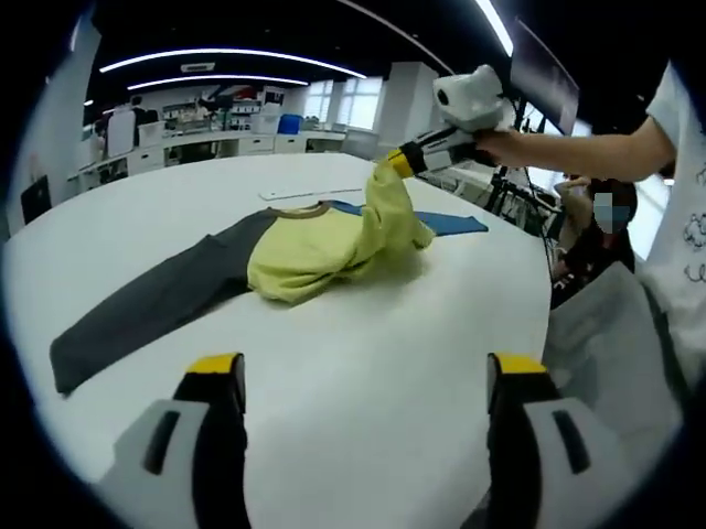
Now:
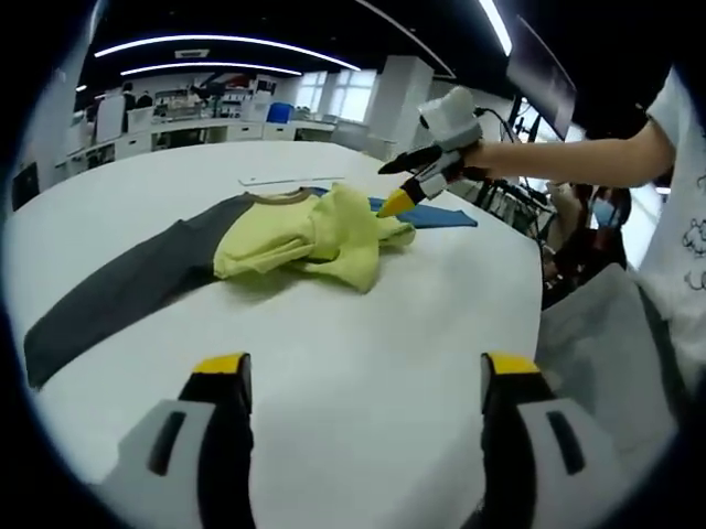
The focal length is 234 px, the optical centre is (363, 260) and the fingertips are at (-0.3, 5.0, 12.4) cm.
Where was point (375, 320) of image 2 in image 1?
[393, 326]
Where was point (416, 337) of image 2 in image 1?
[432, 339]
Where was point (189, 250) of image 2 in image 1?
[220, 263]
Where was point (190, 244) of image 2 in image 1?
[221, 257]
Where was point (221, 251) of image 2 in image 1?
[253, 264]
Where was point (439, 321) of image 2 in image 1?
[453, 323]
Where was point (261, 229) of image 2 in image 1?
[288, 242]
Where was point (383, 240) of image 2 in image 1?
[401, 248]
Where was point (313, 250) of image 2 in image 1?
[338, 262]
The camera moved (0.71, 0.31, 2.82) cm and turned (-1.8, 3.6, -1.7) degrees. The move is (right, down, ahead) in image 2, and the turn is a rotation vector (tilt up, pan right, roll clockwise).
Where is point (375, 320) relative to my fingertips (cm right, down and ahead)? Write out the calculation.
Same point in image 1: (393, 326)
Lens distortion: small
With the camera's turn undone = (393, 326) rotated by (1.8, -3.6, 1.7) degrees = (376, 318)
Shift in y = 318 - 320 = -2 px, too small to triangulate
Estimated depth ≈ 22.6 cm
Right of the camera ≈ 1.2 cm
Down from the camera ≈ 6.0 cm
From the fingertips = (right, down, depth) - fingertips = (1.2, 6.0, 22.6) - (-0.3, 5.0, 12.4) = (1.5, 1.0, 10.2) cm
If I closed now, would that point be between the fingertips? no
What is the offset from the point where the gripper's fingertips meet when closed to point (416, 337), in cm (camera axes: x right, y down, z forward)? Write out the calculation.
Same point in image 1: (432, 339)
Lens distortion: small
With the camera's turn undone = (432, 339) rotated by (1.8, -3.6, 1.7) degrees = (413, 331)
Shift in y = 331 - 337 = -6 px, too small to triangulate
Estimated depth ≈ 21.9 cm
Right of the camera ≈ 5.3 cm
Down from the camera ≈ 7.7 cm
From the fingertips = (right, down, depth) - fingertips = (5.3, 7.7, 21.9) - (-0.3, 5.0, 12.4) = (5.6, 2.7, 9.5) cm
If I closed now, would that point be between the fingertips? no
